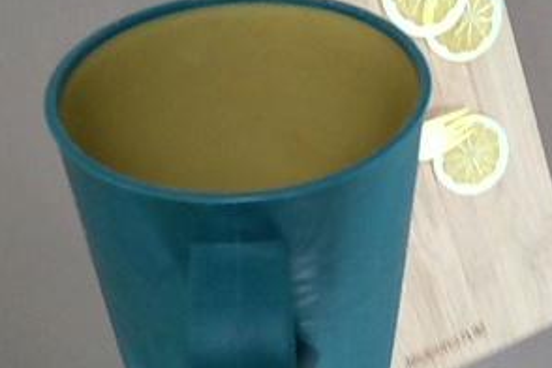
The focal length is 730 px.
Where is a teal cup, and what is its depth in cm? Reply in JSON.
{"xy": [235, 130], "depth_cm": 19.6}
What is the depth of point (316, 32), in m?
0.183
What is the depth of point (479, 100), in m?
0.514
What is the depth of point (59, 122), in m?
0.143
